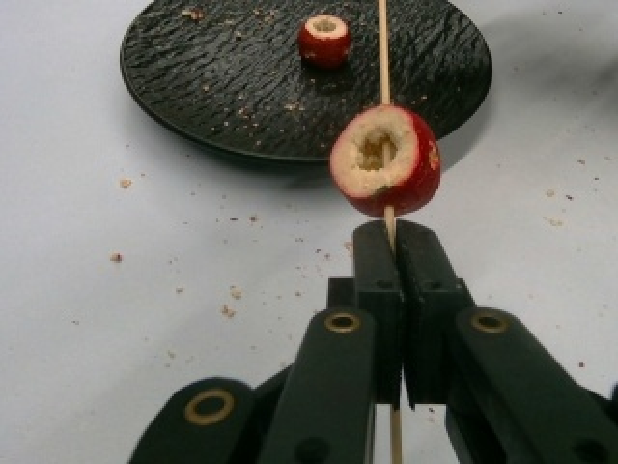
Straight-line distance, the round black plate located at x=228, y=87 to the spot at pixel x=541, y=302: 7.4 inches.
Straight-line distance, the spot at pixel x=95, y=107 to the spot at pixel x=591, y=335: 10.5 inches.
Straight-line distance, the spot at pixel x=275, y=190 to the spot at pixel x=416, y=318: 5.4 inches.
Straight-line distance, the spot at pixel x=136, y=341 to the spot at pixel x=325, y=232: 3.4 inches.
